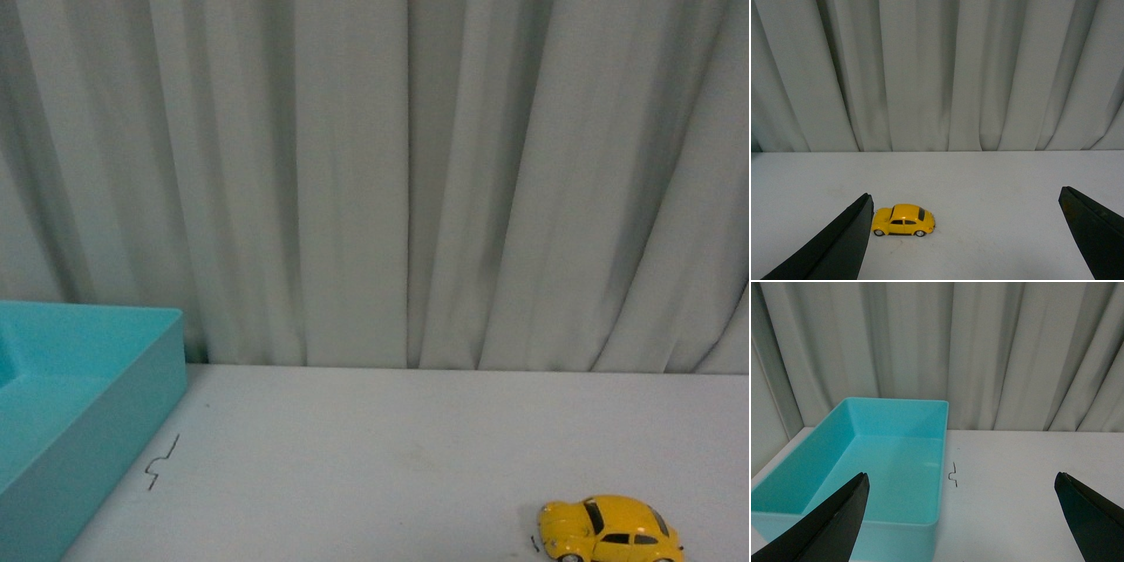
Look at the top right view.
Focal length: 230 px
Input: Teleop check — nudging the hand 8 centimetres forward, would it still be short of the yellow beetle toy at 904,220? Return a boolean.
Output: True
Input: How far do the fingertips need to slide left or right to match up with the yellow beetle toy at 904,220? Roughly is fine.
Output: Left 6 centimetres.
